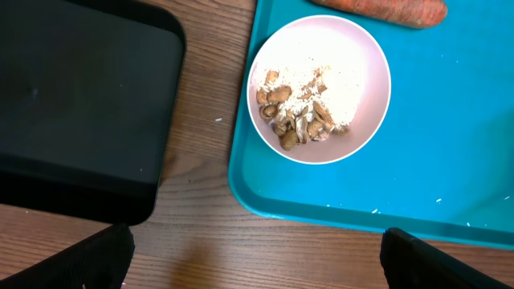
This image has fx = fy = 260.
Relative to the TCP, is the carrot seen at (414,13) off to the right? True or false? -> True
In the robot's wrist image, does the tool tip move up or down to aim at the carrot seen at (414,13)? -> Up
Should the TCP slide left or right to align with the bowl seen at (345,37)? -> Right
The bowl seen at (345,37) relative to the end effector axis, up/down, as seen from the wrist camera? -> Up: 0.058 m
